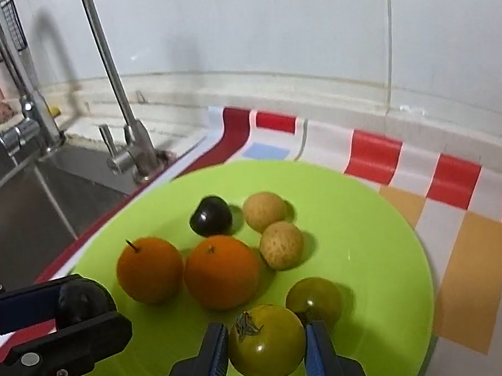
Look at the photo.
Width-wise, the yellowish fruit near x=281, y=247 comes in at 2.4 centimeters.
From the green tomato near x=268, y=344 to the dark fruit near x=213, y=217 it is 12.2 centimeters.
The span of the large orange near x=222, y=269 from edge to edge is 4.0 centimeters.
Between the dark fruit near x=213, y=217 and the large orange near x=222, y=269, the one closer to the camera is the large orange.
